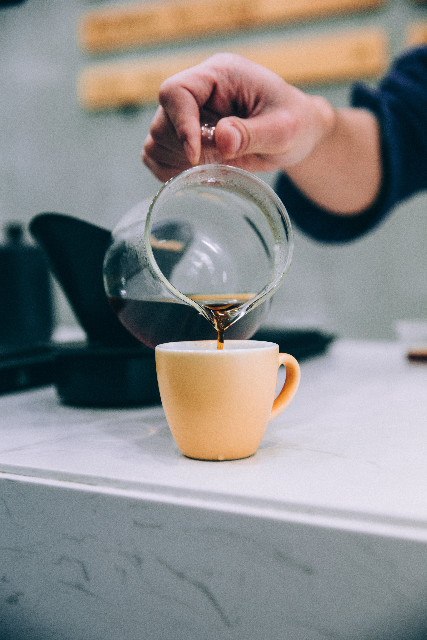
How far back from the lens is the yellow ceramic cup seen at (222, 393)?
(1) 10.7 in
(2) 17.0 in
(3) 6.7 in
2
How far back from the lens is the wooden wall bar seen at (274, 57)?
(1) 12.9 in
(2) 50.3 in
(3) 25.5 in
2
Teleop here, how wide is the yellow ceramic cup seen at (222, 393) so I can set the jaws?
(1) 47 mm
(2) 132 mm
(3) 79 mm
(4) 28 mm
3
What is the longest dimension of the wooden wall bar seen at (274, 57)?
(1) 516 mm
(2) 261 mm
1
